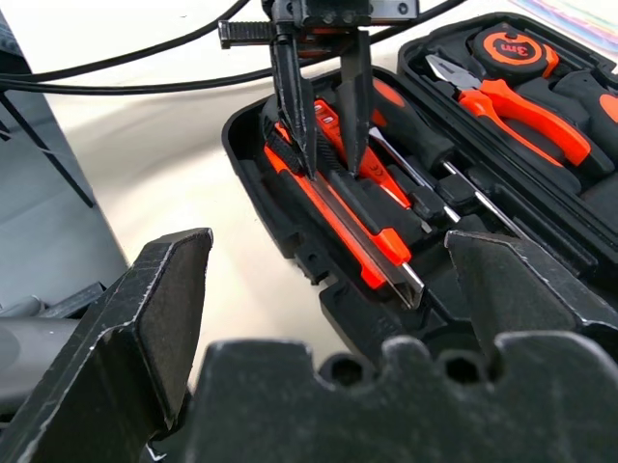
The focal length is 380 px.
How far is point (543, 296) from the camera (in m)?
0.064
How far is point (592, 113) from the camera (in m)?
0.239
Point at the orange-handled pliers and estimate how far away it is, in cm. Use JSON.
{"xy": [490, 98], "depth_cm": 24.2}
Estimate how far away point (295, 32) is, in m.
0.193
